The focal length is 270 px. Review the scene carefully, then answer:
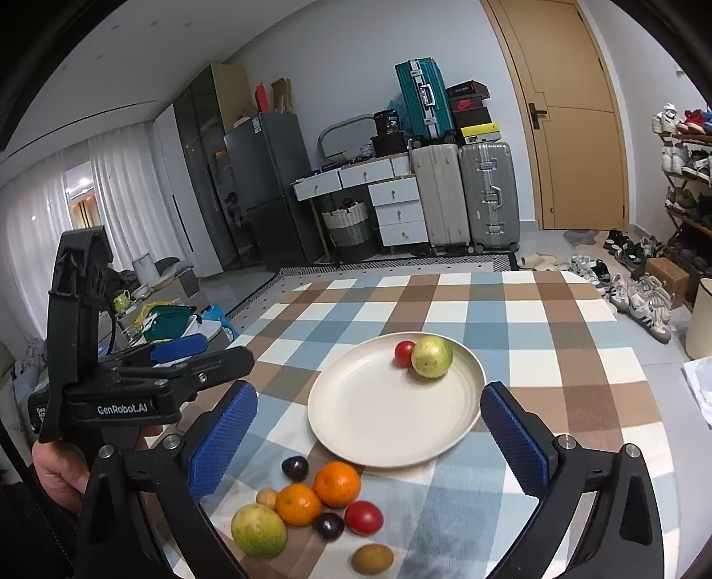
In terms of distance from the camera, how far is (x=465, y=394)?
0.28 meters

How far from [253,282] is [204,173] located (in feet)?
4.53

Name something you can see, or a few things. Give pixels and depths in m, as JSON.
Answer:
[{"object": "cream plate", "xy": [378, 418], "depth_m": 0.279}, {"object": "large green-yellow fruit", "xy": [258, 530], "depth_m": 0.146}, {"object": "yellow-green fruit", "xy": [431, 357], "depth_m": 0.284}, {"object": "red tomato", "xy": [404, 353], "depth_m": 0.329}]

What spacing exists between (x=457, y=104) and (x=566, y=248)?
122.5 centimetres

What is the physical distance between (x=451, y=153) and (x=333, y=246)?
1298 mm

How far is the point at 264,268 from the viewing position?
2668 mm

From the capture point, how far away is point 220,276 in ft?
9.96

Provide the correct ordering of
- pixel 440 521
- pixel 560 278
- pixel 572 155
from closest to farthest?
1. pixel 440 521
2. pixel 560 278
3. pixel 572 155

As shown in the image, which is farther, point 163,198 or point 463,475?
point 163,198

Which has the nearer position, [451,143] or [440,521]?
[440,521]

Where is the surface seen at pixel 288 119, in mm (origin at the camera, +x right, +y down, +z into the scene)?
(-722, -1698, 1942)

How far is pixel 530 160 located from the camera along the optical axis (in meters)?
1.62

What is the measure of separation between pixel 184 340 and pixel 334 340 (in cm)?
26.0

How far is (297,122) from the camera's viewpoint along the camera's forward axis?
204.8cm

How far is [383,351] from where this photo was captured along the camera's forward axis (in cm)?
36.6

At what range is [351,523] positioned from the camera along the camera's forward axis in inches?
6.49

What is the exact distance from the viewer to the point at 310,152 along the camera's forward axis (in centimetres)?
221.6

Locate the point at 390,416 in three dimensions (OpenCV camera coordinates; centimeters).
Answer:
(2.3, 11.6, 27.8)
